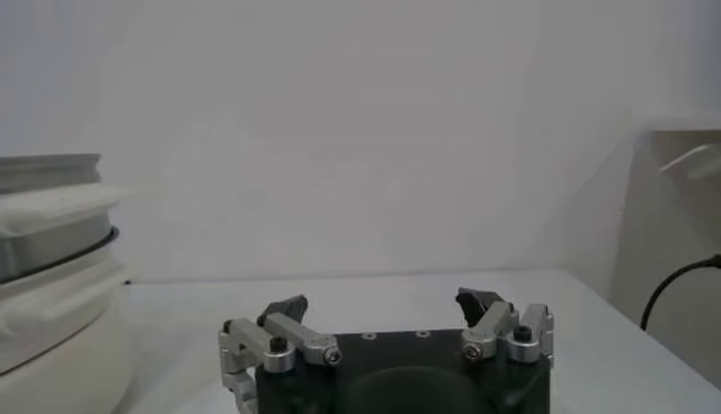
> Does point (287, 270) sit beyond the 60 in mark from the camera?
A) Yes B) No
B
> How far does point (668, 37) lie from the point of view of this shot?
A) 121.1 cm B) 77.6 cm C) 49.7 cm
C
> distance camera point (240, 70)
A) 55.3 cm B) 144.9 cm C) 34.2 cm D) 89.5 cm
A
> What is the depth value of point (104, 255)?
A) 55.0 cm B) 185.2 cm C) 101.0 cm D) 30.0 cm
D
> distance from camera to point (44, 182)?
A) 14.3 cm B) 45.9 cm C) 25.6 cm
C
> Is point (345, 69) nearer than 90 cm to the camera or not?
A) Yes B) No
A
